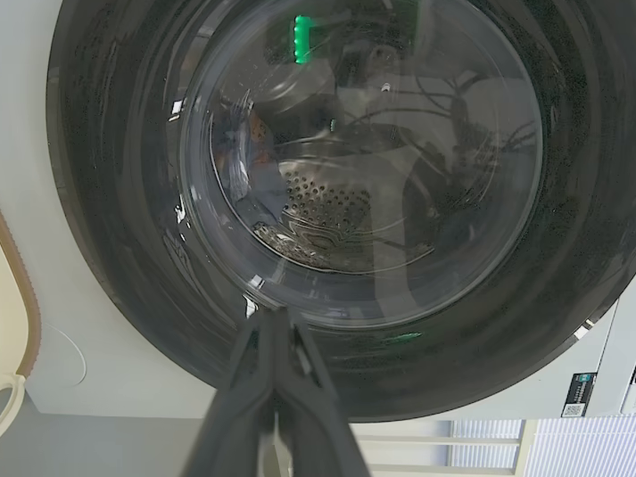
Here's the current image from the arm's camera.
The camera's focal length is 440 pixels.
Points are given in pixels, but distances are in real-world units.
How far are point (128, 170) and point (130, 377) from each other? Round it. Say it as you would aloud.
Answer: Twenty-seven centimetres.
What's the as-the-crow-flies distance from the door at (119, 225) to point (23, 203)? Round it. Say it as you would aloud.
Answer: Twelve centimetres.
Tell me: point (330, 174) or point (128, 170), which is nearer the camera?
Answer: Point (128, 170).
